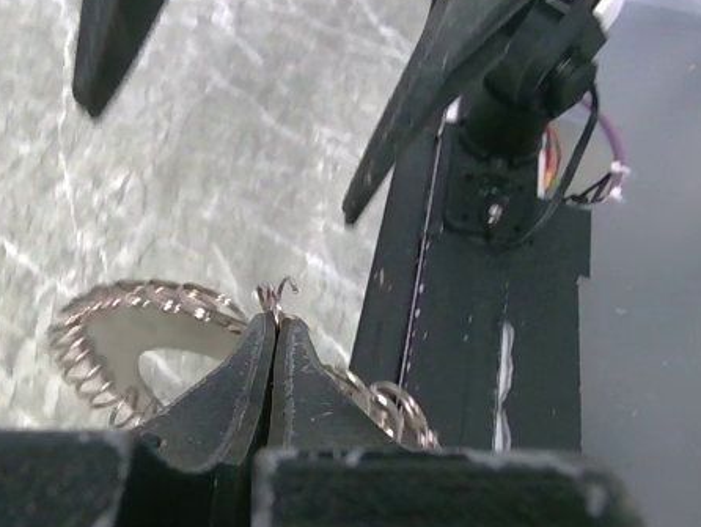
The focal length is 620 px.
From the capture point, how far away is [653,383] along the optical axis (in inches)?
16.80

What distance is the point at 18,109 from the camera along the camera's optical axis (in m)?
0.499

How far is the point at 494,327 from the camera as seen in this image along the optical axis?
0.436m

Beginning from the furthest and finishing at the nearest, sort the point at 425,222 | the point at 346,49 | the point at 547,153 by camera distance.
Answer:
the point at 346,49
the point at 547,153
the point at 425,222

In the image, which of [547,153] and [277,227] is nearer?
[277,227]

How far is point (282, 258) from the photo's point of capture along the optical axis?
449 millimetres

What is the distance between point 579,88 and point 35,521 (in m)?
0.445

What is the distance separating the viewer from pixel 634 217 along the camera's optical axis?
503 mm

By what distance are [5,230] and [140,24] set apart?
1.164ft

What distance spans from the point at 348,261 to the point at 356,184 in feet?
1.029

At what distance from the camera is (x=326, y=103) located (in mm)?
541

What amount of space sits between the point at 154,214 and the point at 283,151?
11.8cm

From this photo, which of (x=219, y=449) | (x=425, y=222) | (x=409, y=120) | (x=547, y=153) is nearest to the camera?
(x=219, y=449)

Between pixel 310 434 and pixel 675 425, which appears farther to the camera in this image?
pixel 675 425

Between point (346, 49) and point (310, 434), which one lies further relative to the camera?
point (346, 49)

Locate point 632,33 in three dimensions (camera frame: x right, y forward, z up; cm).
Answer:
(28.3, 63.5, 23.1)

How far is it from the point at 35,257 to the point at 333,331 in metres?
0.221

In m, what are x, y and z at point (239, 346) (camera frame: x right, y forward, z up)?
(-0.022, 0.119, -0.016)

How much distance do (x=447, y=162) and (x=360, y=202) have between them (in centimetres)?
38.4

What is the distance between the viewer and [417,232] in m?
0.482

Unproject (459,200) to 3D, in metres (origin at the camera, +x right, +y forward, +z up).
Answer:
(0.084, 0.484, 0.049)

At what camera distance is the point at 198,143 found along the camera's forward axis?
499 millimetres

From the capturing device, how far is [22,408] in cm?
36.9
